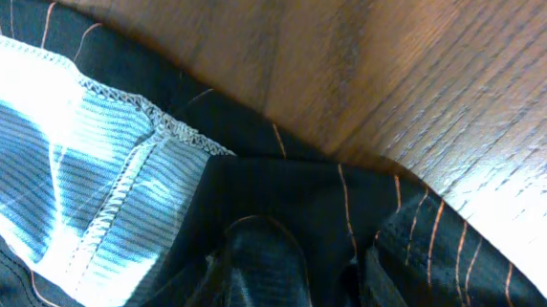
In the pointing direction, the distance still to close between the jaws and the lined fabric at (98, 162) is 2 cm.
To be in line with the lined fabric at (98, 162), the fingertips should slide 6 cm to the left.
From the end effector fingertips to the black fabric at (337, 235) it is 2 cm.
